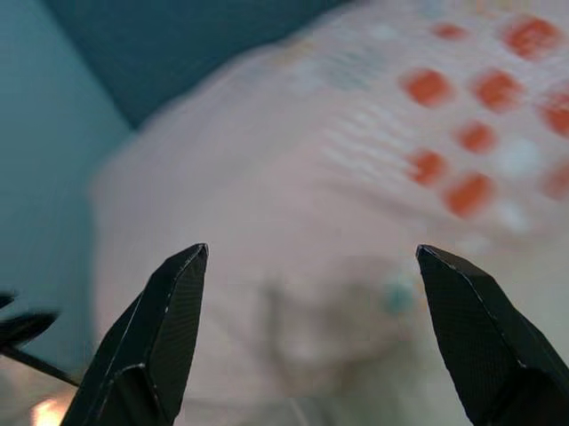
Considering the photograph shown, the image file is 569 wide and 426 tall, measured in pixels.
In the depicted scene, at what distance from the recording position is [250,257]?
0.817ft

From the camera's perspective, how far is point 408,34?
319 millimetres

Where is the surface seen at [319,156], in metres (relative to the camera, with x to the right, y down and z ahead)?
(0.026, -0.040, 0.275)

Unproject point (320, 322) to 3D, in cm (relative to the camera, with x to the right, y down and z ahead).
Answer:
(2.3, 7.7, 24.2)

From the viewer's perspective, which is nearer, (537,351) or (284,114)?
(537,351)

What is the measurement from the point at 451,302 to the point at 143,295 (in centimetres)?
7.5

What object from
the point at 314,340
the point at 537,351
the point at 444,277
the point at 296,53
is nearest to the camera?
the point at 537,351

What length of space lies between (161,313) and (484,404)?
0.070 meters

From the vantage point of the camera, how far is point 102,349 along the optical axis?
2.74 inches

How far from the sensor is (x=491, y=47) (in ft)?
0.982

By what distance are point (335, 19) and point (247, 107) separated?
13.0cm

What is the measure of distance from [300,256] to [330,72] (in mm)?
169

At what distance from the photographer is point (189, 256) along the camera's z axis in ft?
0.324

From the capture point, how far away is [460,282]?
87 mm

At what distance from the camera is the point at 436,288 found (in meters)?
0.099

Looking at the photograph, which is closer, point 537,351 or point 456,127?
point 537,351

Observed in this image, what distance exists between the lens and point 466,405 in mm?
80

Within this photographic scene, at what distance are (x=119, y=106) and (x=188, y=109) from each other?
0.133 meters

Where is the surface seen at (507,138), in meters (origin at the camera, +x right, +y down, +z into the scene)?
(0.164, -0.053, 0.265)

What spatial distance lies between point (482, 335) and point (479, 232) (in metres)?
0.214

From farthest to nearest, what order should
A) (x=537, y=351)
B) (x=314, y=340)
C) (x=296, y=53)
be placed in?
(x=296, y=53) > (x=314, y=340) > (x=537, y=351)

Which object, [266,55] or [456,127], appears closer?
[456,127]

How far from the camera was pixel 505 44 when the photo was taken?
0.298 metres
